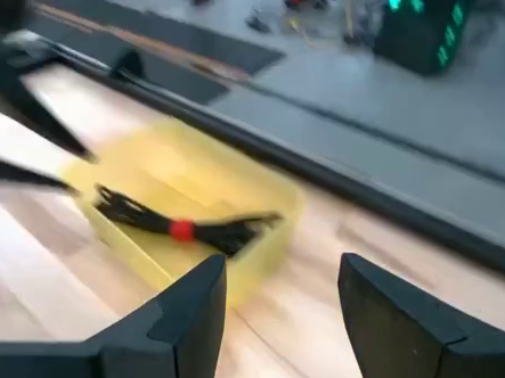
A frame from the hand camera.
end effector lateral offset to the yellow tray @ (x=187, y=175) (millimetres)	left 79
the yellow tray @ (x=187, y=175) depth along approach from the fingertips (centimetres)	30
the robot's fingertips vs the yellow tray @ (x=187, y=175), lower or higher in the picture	lower
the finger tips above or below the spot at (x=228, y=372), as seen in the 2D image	above
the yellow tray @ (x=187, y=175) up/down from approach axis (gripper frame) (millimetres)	down 54
